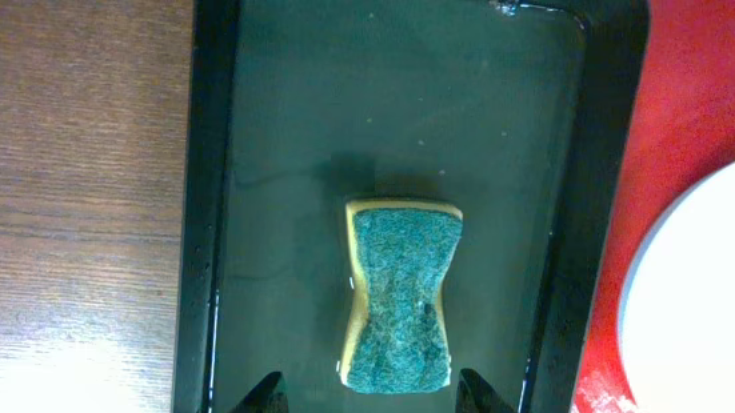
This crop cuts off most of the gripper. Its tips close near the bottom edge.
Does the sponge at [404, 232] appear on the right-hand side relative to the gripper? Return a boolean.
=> True
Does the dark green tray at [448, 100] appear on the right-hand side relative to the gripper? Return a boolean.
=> True
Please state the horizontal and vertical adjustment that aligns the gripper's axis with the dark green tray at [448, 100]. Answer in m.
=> Move the gripper 0.038 m to the right and 0.040 m up.
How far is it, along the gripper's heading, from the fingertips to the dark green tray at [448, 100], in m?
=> I'd say 0.157 m.
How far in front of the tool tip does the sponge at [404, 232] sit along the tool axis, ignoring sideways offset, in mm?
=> Roughly 111 mm ahead of the tips.
